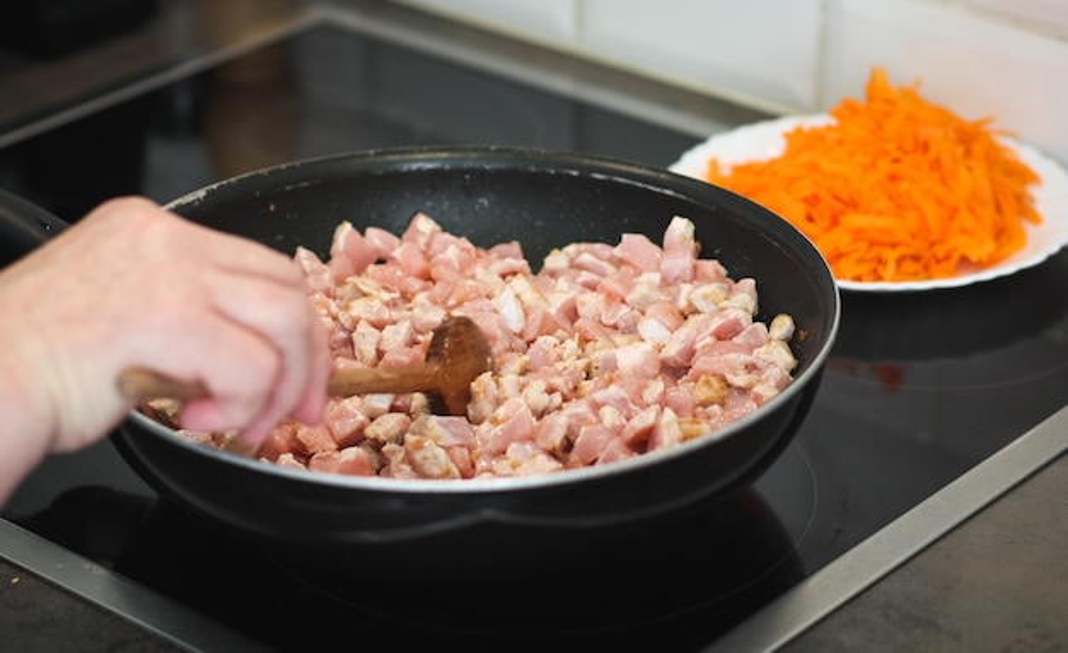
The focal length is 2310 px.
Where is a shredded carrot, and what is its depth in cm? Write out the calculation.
Location: (894, 188)
Endpoints: (710, 167), (1038, 212)
Apparent size = sqrt((1038 - 710)^2 + (212 - 167)^2) = 331 px
Real size: about 14.9 cm
Depth = focal length * real size / apparent size = 2310 * 14.9 / 331 = 104.0 cm
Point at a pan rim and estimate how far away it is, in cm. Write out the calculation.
Location: (529, 161)
Endpoints: (130, 416), (836, 288)
Apparent size = sqrt((836 - 130)^2 + (416 - 288)^2) = 718 px
Real size: about 30.5 cm
Depth = focal length * real size / apparent size = 2310 * 30.5 / 718 = 98.1 cm
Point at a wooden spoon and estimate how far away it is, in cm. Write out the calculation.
Location: (425, 377)
Endpoints: (121, 391), (490, 364)
Apparent size = sqrt((490 - 121)^2 + (391 - 364)^2) = 370 px
Real size: about 13.8 cm
Depth = focal length * real size / apparent size = 2310 * 13.8 / 370 = 86.2 cm
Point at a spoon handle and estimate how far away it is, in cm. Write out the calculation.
Location: (336, 384)
Endpoints: (118, 384), (435, 377)
Apparent size = sqrt((435 - 118)^2 + (384 - 377)^2) = 317 px
Real size: about 11.0 cm
Depth = focal length * real size / apparent size = 2310 * 11.0 / 317 = 80.2 cm
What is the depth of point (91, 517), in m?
0.89
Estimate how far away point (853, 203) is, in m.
1.04
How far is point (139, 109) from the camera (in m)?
1.25
